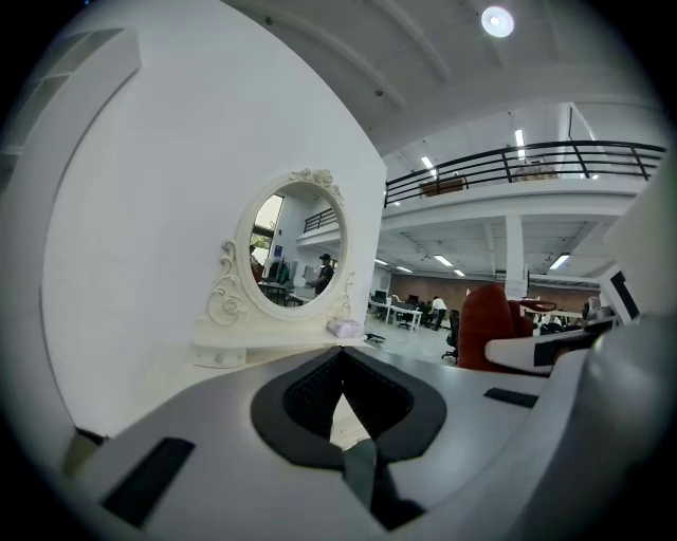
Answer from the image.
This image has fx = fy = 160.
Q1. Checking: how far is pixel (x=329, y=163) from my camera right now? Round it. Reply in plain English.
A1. Along the camera's viewing axis, pixel (x=329, y=163) is 74 centimeters out.

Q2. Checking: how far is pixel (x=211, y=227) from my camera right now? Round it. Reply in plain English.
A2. Along the camera's viewing axis, pixel (x=211, y=227) is 45 centimeters out.

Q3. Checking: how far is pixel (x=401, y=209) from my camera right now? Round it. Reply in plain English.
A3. Along the camera's viewing axis, pixel (x=401, y=209) is 293 centimeters out.

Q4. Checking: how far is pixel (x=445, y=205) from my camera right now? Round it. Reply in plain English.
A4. Along the camera's viewing axis, pixel (x=445, y=205) is 226 centimeters out.

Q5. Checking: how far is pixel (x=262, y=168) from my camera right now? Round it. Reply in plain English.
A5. Along the camera's viewing axis, pixel (x=262, y=168) is 54 centimeters out.

